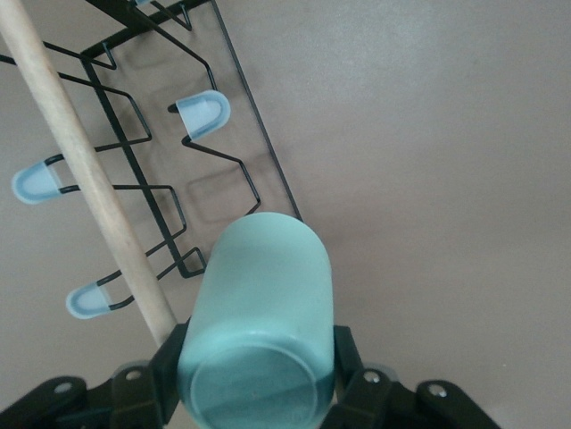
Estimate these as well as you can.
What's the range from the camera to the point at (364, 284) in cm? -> 33.9
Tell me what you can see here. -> Your black gripper is around a mint-coloured cup, with a black wire rack with pale blue tips and a light wooden stick to the left on a greyish-beige surface.
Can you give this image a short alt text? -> A robot gripper holds a smooth pastel cup beside a wire rack on a plain surface.
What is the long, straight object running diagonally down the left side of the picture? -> A light wooden stick
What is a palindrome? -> It is a word or phrase that reads the same forwards and backwards.
